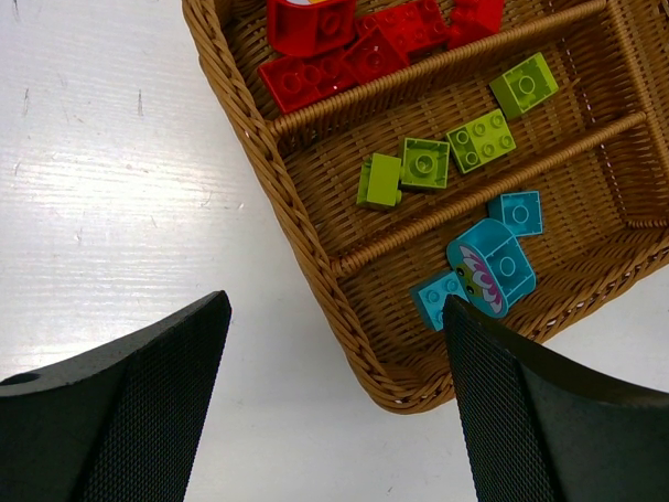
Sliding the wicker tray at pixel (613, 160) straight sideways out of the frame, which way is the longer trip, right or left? Left.
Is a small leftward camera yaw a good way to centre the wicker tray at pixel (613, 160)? No.
